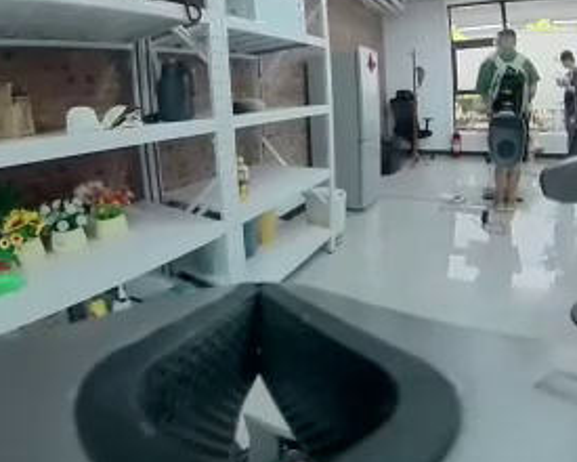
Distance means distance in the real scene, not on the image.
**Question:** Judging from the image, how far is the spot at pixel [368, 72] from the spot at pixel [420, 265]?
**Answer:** 1.70 meters

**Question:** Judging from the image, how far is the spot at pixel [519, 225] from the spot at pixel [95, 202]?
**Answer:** 2.91 meters

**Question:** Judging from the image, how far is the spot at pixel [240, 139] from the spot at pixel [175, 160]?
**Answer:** 0.58 meters

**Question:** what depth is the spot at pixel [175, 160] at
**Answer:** 1.75 meters

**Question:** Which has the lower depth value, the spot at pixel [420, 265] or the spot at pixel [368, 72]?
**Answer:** the spot at pixel [420, 265]

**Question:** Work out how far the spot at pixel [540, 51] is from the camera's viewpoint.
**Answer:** 3.84 meters

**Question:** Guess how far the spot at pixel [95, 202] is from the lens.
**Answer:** 1.05 meters

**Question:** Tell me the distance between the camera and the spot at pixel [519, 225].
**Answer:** 2.37 meters

